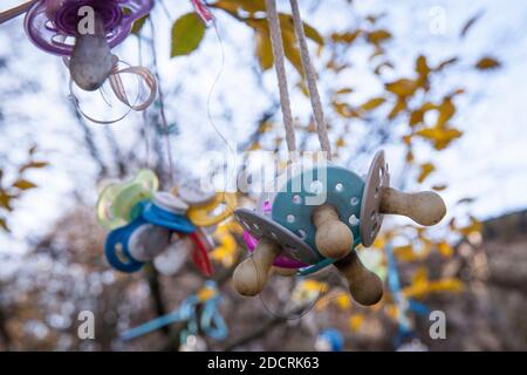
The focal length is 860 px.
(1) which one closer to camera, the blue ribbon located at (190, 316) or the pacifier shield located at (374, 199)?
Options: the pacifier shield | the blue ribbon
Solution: the pacifier shield
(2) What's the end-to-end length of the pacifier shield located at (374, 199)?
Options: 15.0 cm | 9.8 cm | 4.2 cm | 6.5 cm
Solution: 4.2 cm
